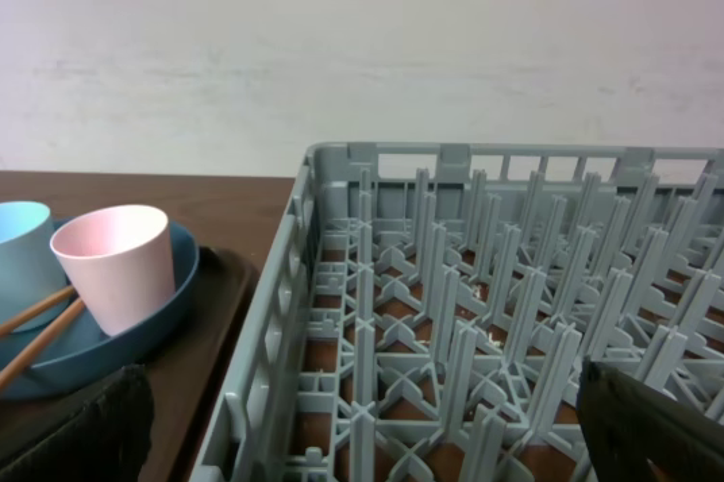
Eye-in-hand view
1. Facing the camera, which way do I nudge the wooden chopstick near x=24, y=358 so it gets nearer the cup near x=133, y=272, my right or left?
left
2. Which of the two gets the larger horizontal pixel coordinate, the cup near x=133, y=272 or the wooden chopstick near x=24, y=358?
the cup
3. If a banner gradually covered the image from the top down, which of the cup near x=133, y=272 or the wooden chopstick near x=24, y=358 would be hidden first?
the cup
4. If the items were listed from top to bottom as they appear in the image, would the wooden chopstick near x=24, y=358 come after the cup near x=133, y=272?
yes
